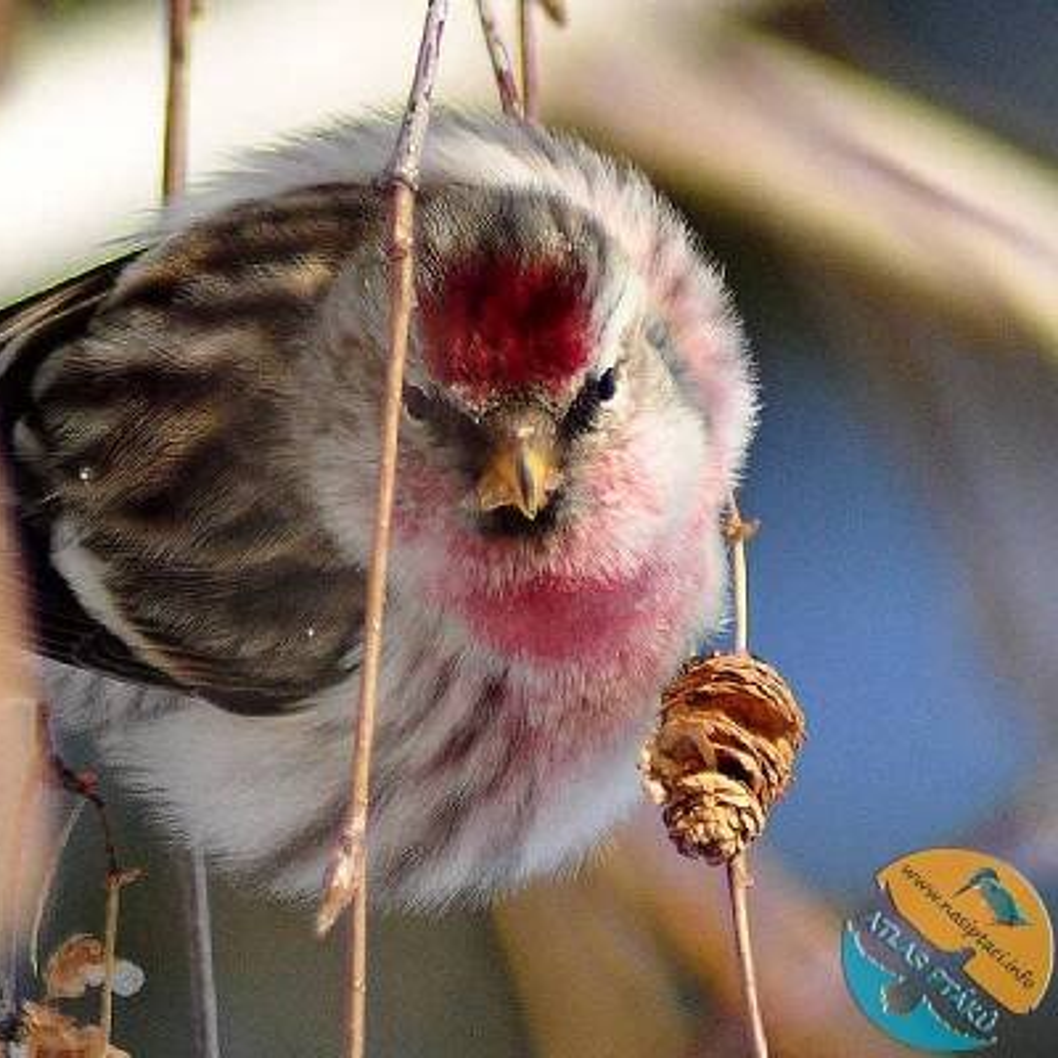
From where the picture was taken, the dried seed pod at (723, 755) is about 27cm away.
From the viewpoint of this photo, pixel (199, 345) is 30cm away.
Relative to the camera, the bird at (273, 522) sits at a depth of 30cm.
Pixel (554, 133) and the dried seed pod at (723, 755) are 6cm apart.
